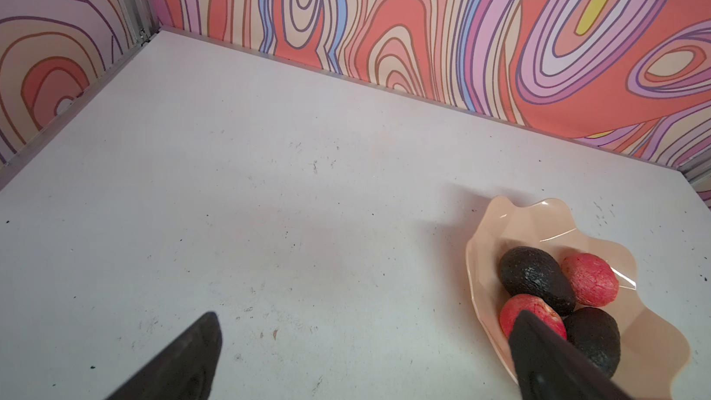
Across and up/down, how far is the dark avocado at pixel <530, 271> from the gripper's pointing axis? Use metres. right by 0.196 metres and down by 0.165 metres
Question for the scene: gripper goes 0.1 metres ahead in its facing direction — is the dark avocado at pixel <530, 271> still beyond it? yes
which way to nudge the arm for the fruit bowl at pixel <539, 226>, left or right right
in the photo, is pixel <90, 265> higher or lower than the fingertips higher
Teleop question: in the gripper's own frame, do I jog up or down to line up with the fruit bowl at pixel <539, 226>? down
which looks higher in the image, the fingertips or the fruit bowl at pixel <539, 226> the fruit bowl at pixel <539, 226>
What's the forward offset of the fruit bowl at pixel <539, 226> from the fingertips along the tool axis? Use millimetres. ~256 millimetres
